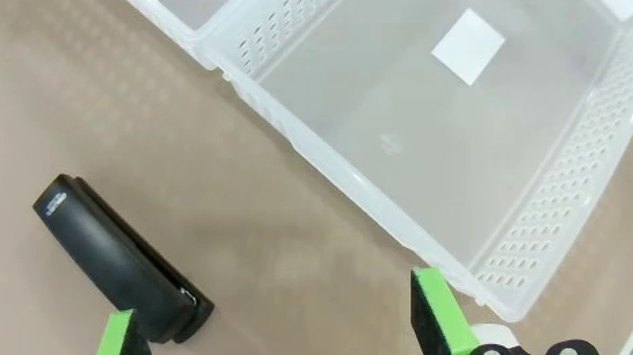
Along whichever side is longest, how long is the black stapler? I need it in cm.
Answer: ~11.9 cm.
what is distance of the black stapler to the camera
I need it in cm.
Answer: ~24.4 cm.
